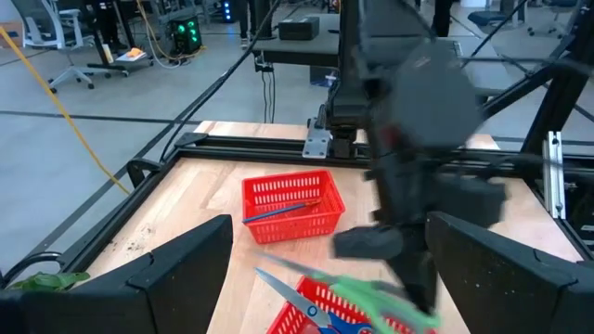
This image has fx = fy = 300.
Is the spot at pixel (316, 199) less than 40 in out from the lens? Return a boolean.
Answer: True
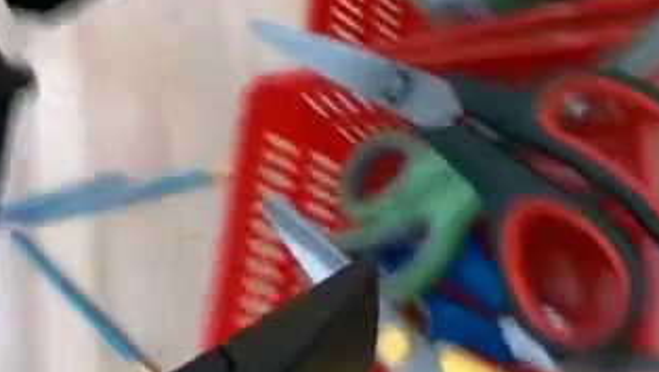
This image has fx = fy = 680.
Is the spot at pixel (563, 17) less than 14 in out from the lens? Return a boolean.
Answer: True
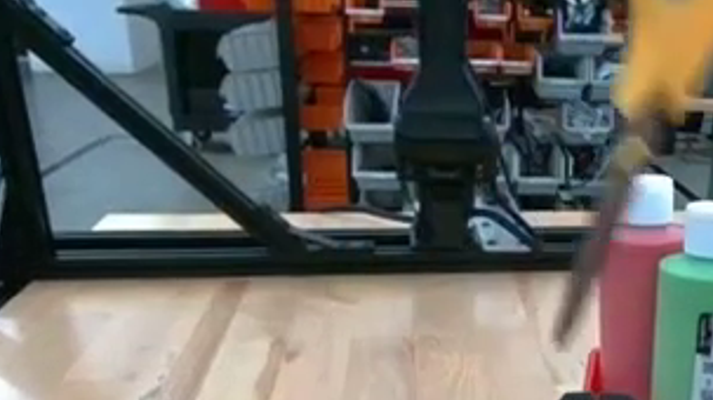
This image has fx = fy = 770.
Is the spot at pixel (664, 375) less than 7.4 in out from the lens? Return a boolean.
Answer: False
